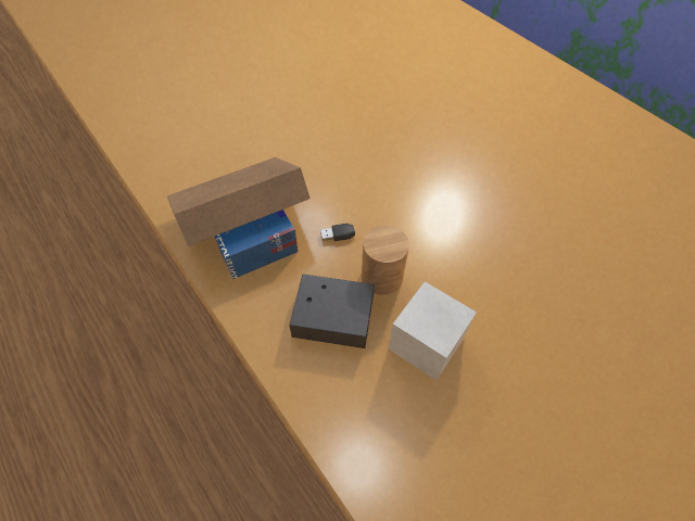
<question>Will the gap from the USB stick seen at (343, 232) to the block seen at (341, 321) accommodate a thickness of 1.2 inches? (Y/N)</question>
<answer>Y.</answer>
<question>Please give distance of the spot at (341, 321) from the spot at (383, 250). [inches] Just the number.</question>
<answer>2.8</answer>
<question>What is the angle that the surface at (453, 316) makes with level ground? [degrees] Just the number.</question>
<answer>0</answer>
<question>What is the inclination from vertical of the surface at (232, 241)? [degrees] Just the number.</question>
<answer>90</answer>
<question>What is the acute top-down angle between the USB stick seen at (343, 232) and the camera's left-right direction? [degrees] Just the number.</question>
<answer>11</answer>
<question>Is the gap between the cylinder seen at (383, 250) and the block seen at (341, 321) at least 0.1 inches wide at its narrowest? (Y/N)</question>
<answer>Y.</answer>
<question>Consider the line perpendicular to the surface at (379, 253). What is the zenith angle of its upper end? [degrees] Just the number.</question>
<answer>0</answer>
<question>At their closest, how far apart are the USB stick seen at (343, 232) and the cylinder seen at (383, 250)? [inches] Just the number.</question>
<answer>1.3</answer>
